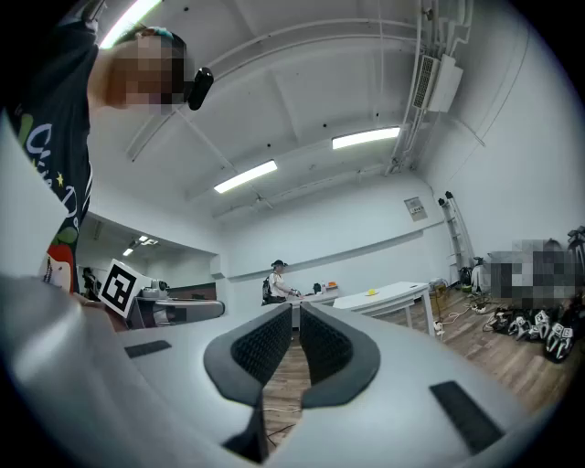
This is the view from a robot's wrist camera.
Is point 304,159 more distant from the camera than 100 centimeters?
Yes
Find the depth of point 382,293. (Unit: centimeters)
107.9 centimeters
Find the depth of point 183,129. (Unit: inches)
59.4 inches
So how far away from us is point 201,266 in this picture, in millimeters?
3823 millimeters
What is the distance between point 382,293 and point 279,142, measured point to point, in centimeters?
272.8 centimeters
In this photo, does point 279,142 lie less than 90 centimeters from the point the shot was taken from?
No
